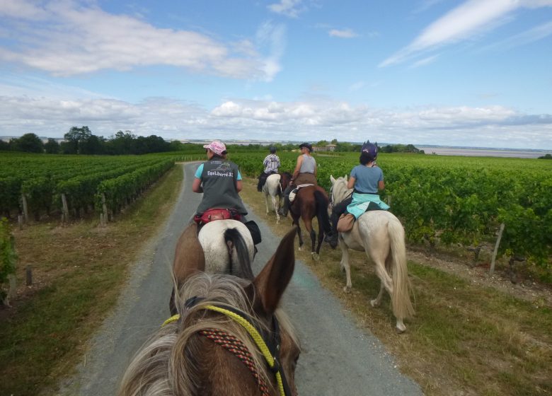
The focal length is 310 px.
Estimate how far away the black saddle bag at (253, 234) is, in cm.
389.1
